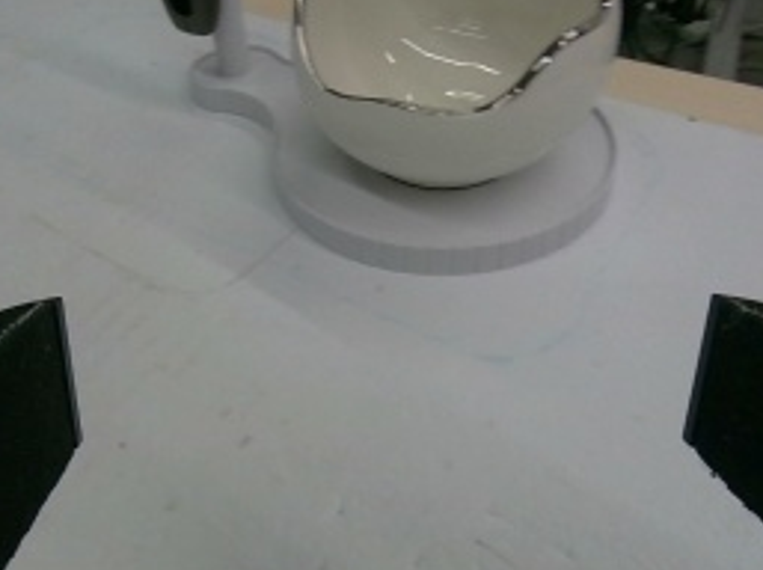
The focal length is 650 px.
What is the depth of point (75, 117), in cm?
39.9
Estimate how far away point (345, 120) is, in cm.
26.1
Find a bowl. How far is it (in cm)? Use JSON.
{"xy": [452, 60], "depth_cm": 32.0}
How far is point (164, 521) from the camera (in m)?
0.209
